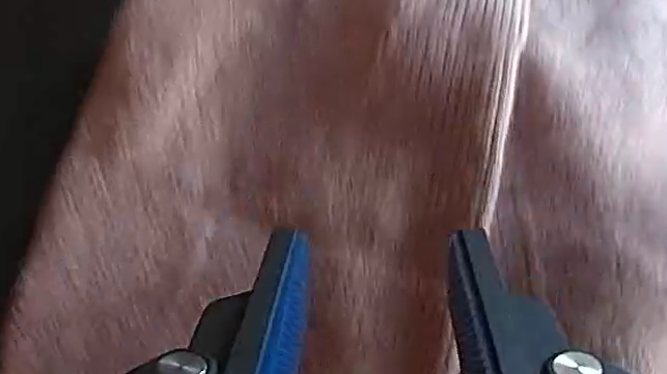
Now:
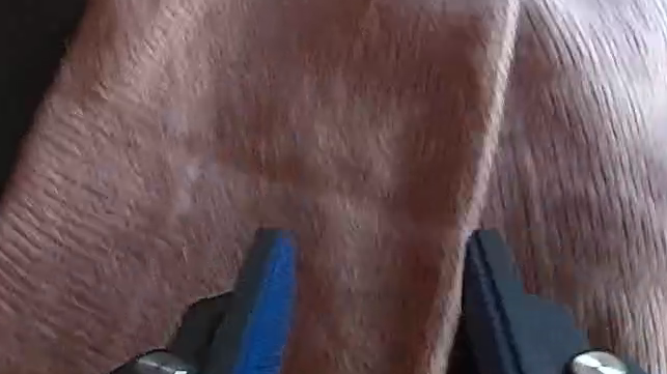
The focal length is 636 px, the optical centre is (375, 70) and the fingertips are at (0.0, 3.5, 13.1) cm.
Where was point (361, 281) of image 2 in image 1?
[371, 332]
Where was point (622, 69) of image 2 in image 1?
[619, 116]
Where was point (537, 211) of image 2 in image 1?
[537, 262]
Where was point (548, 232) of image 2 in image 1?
[547, 283]
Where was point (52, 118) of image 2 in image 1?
[72, 175]
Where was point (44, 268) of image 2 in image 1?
[69, 324]
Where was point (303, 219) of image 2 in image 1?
[316, 273]
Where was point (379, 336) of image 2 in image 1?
out of view
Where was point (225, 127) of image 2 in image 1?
[239, 183]
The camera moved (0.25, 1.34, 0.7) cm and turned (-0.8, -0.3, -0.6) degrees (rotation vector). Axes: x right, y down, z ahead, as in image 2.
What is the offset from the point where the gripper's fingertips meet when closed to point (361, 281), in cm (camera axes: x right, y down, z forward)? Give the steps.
Same point in image 1: (371, 332)
Lens distortion: too large to triangulate
Depth by eye ≈ 14.5 cm
Right of the camera ≈ -0.3 cm
Down from the camera ≈ 5.0 cm
Offset = (right, down, depth) - fingertips = (-0.3, 5.0, 14.5) - (0.0, 3.5, 13.1) = (-0.3, 1.5, 1.4) cm
Would closing now pinch that exact spot? no
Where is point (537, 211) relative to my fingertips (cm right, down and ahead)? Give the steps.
Same point in image 1: (537, 262)
Lens distortion: too large to triangulate
Depth by eye ≈ 15.8 cm
Right of the camera ≈ 4.2 cm
Down from the camera ≈ 3.7 cm
Offset = (right, down, depth) - fingertips = (4.2, 3.7, 15.8) - (0.0, 3.5, 13.1) = (4.2, 0.2, 2.7) cm
Would closing now pinch that exact spot? no
